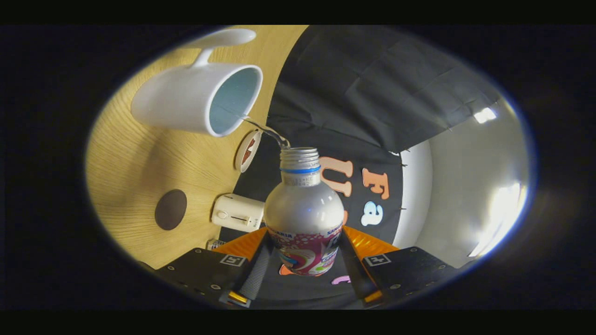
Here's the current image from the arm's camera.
Range to the point @ (222, 215)? Tell me briefly.
Somewhere near 17.0in.
At what distance from the camera does the spot at (414, 127) appear? Answer in a sentence.
It's roughly 31.2in from the lens.
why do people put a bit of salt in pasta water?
it seasons the pasta as it cooks so it tastes better.
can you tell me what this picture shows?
a wide-angle view of a gripper around a bottle with a colorful label while a thin stream of liquid pours into it from a white cup, with colorful letters on a dark surface behind.
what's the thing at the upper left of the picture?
it's a white mug tipped on its side.
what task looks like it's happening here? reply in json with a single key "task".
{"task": "pouring liquid into a bottle"}
